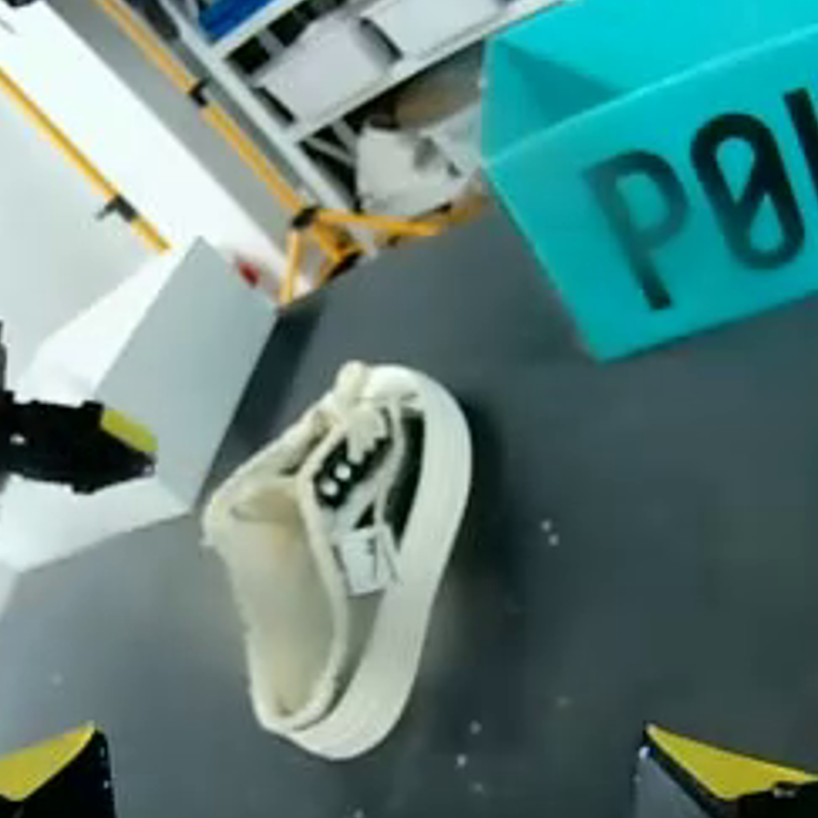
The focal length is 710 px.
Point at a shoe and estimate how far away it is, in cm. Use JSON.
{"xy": [331, 530], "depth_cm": 37.0}
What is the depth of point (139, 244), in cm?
214.0
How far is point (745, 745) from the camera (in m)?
0.245
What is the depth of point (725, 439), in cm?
34.1
